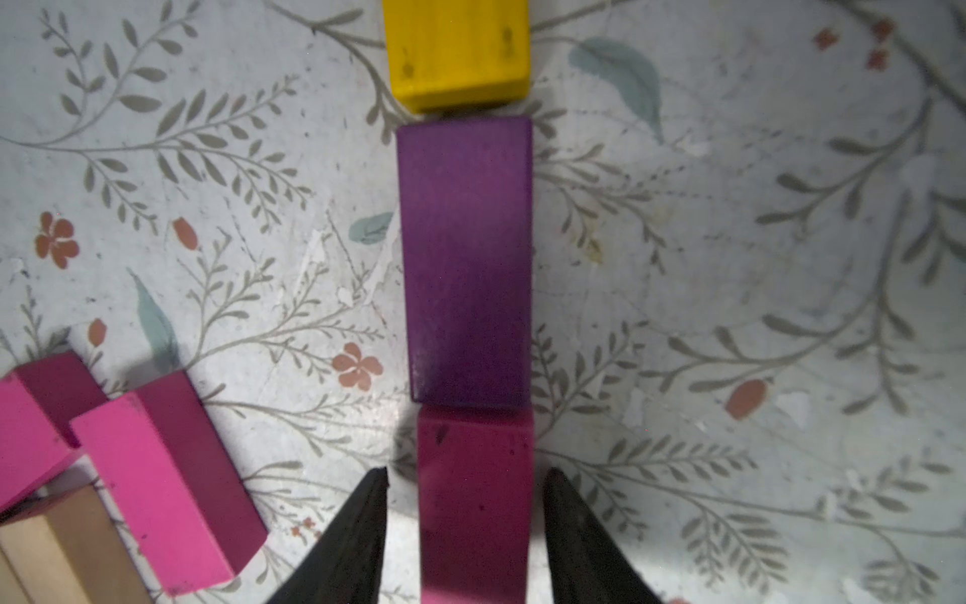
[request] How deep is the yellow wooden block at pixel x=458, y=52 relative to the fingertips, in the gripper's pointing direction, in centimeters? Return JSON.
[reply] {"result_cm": 1.7}
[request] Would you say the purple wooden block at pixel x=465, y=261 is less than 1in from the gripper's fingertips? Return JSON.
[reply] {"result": false}
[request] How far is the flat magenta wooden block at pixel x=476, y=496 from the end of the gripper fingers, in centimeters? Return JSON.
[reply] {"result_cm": 1.5}
